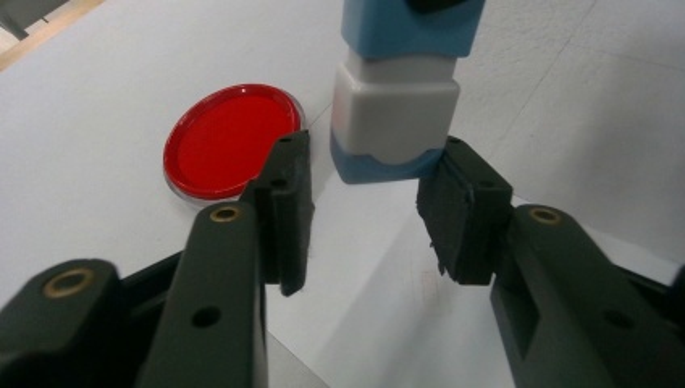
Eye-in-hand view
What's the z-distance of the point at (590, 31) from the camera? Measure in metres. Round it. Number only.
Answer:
0.19
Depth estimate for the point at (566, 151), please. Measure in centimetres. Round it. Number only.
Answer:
16
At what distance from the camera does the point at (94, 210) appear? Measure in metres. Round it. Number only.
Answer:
0.20
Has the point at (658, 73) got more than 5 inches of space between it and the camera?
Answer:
Yes
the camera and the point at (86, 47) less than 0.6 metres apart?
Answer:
Yes
